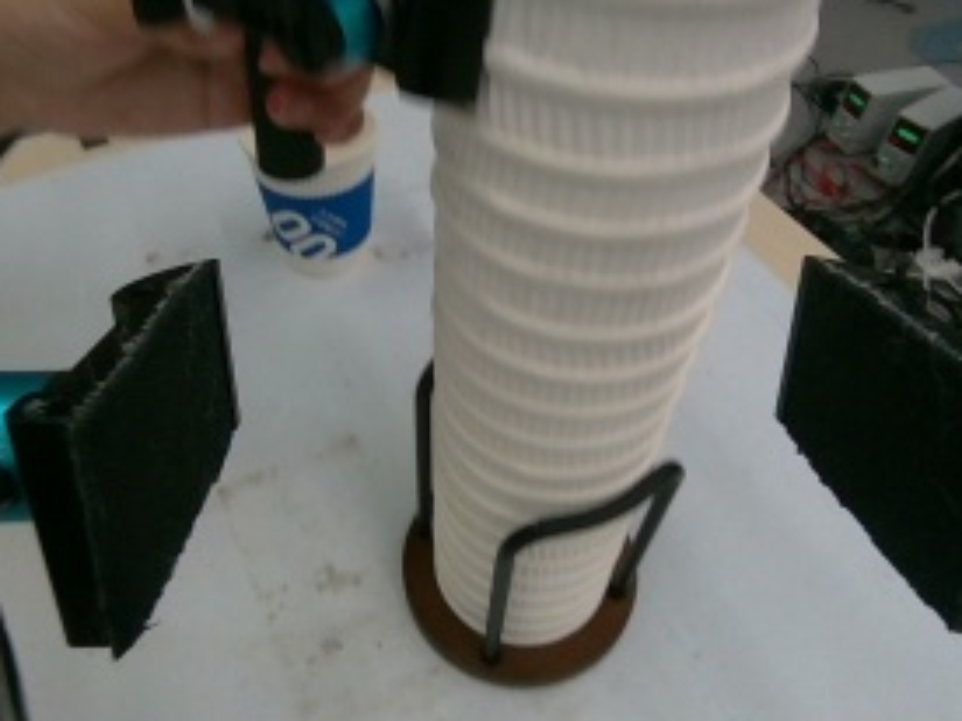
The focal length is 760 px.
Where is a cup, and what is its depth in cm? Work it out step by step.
Position in the image: (320, 208)
Edges: (266, 206), (373, 190)
Apparent span = √((373 − 266)² + (206 − 190)²) = 108 px
Real span ≈ 6.4 cm
Distance from the camera = focal length × real span ÷ apparent span = 760 × 6.4 ÷ 108 = 45.0 cm
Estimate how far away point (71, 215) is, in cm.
52.6
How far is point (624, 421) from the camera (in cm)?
20.7
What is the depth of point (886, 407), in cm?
8.7
